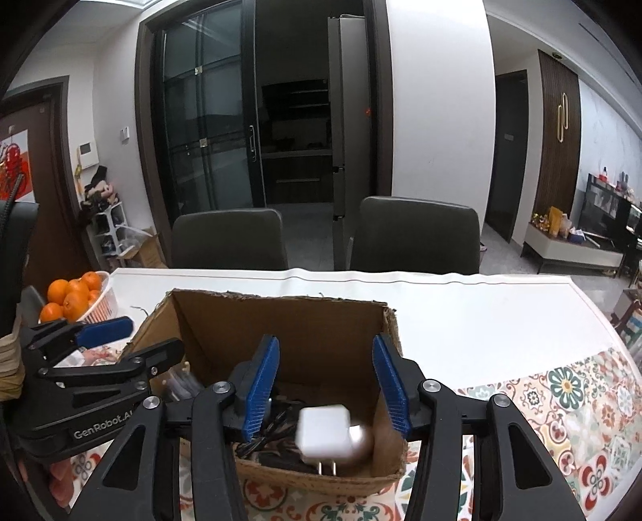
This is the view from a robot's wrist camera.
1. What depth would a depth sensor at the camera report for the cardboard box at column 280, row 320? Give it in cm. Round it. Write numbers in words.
Twenty-three centimetres.
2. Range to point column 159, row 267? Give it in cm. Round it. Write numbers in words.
One hundred fifty-four centimetres.
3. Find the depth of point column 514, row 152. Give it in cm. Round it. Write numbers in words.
One hundred ninety-four centimetres.
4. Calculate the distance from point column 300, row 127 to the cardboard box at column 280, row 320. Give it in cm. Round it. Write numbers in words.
Three hundred twenty-two centimetres.
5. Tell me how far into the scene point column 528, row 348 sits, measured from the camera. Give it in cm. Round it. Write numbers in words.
Thirty-one centimetres.
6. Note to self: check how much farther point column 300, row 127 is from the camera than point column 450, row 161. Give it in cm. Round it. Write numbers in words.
One hundred seventy centimetres.
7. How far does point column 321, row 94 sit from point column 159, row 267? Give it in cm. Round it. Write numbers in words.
Two hundred sixty-nine centimetres.
